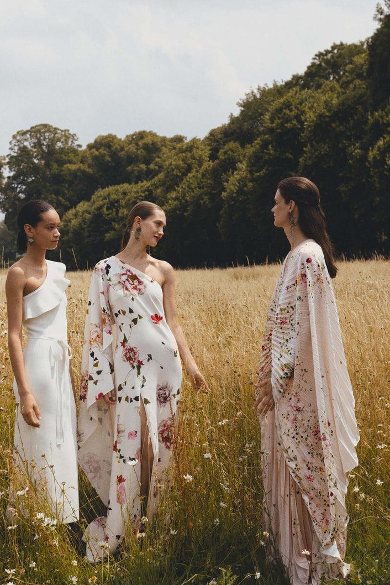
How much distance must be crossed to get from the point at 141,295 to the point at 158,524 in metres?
1.28

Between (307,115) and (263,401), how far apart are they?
23.4 metres

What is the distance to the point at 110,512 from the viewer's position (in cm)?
308

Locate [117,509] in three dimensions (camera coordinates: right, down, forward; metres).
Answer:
(-0.43, 1.21, 3.09)

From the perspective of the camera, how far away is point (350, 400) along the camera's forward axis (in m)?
2.95

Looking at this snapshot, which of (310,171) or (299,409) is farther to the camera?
(310,171)

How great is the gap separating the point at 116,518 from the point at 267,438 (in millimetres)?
950

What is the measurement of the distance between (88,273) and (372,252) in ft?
42.8

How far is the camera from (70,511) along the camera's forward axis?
2975 millimetres

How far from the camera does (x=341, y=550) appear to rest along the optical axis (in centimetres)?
293

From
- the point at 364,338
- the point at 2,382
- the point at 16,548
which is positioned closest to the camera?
the point at 16,548

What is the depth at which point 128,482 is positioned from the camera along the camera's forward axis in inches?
123

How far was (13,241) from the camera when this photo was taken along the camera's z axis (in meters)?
64.9

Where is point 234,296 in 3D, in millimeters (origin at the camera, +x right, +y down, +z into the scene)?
(711, 54, 9685)

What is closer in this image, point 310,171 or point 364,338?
point 364,338

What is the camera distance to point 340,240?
24175mm

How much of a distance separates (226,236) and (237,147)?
22.6 ft

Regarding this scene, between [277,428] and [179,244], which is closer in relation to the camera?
[277,428]

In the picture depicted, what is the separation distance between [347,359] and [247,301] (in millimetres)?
3105

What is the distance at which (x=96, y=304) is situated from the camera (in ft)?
10.5

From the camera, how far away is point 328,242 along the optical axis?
296cm

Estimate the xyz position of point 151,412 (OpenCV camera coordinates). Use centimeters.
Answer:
(-26, 69, 316)

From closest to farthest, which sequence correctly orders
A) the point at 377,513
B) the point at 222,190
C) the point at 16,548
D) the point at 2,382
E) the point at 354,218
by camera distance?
the point at 16,548
the point at 377,513
the point at 2,382
the point at 354,218
the point at 222,190
